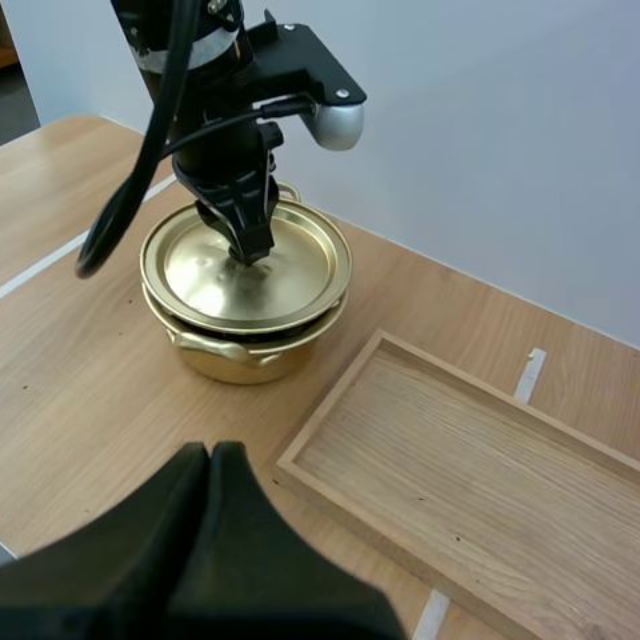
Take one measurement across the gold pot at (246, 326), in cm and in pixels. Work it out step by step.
Actual span ≈ 15.9 cm
Edge pixels: (150, 309), (351, 267)
Apparent span = √((351 - 150)² + (309 - 267)²) = 205 px
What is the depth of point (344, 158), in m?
0.54
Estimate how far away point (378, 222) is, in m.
0.57
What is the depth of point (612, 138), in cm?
39.1
